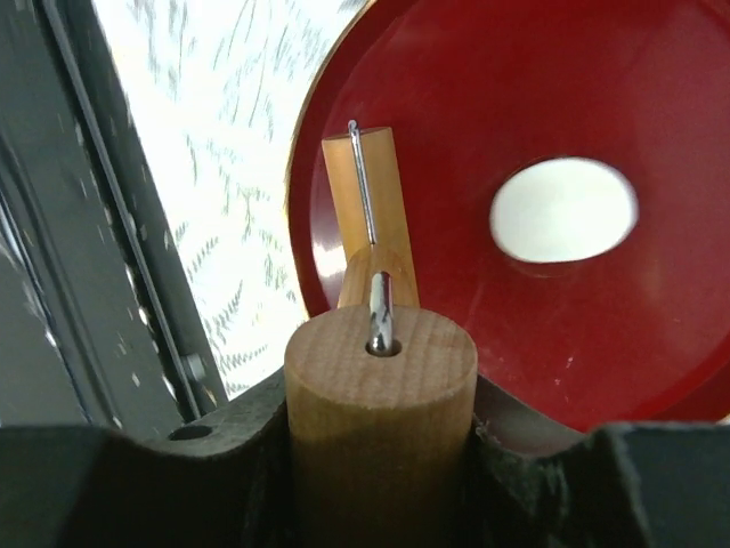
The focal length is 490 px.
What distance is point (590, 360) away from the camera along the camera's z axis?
0.30m

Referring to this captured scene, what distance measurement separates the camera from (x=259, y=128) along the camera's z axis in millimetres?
290

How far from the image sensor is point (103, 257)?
1.011ft

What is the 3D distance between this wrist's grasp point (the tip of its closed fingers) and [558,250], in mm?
173

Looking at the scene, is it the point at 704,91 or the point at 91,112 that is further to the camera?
the point at 91,112

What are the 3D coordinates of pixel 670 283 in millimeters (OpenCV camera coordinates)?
(182, 6, 286)

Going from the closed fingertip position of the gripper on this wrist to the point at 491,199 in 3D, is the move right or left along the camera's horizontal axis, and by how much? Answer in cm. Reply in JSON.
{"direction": "right", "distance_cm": 7.0}

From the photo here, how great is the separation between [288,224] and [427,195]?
8.2cm

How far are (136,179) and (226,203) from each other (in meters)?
0.06

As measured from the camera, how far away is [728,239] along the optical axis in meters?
0.28

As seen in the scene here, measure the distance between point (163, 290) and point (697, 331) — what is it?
328 mm

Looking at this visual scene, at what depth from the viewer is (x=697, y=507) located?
3.0 centimetres

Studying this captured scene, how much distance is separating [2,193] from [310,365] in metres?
0.31

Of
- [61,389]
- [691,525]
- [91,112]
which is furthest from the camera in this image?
[61,389]

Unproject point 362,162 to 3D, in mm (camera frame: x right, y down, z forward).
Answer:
(-1, -44, 197)

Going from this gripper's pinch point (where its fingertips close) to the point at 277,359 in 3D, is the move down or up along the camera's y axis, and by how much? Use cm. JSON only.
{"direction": "down", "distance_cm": 3.4}

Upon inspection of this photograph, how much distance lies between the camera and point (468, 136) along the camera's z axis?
0.924ft

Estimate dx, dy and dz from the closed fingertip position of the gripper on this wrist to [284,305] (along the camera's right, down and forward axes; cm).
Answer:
(-5.3, -0.1, 15.7)

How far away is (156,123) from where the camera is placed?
0.29 m

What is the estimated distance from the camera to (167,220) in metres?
0.30

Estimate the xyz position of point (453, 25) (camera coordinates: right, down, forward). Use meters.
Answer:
(0.049, -0.137, 0.272)

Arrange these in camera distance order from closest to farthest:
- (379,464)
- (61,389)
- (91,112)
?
(379,464)
(91,112)
(61,389)

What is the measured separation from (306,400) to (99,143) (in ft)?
0.93

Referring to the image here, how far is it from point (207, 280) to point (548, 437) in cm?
26.7

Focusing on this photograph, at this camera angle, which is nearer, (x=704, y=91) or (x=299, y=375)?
(x=299, y=375)

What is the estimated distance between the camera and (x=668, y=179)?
10.93 inches

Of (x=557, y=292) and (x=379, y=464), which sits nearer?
(x=379, y=464)
